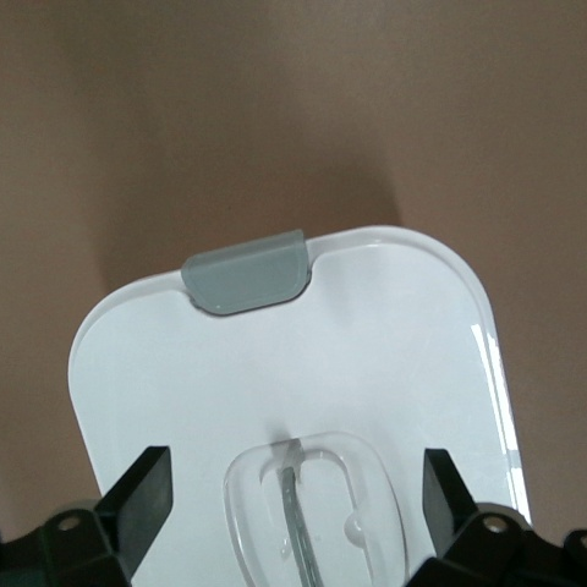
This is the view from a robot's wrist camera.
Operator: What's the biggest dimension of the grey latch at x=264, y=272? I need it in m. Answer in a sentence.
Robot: The overall length of the grey latch at x=264, y=272 works out to 0.062 metres.
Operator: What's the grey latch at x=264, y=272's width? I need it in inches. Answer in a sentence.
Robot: The grey latch at x=264, y=272 is roughly 1.3 inches across.
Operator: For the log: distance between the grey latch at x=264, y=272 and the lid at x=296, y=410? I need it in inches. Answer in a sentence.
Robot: The estimated distance from the lid at x=296, y=410 to the grey latch at x=264, y=272 is 3.0 inches.
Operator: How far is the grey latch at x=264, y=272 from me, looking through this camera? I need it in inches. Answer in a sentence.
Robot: The camera is separated from the grey latch at x=264, y=272 by 9.3 inches.
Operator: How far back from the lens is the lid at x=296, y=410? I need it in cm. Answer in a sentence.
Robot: Measured from the camera, the lid at x=296, y=410 is 25.3 centimetres away.
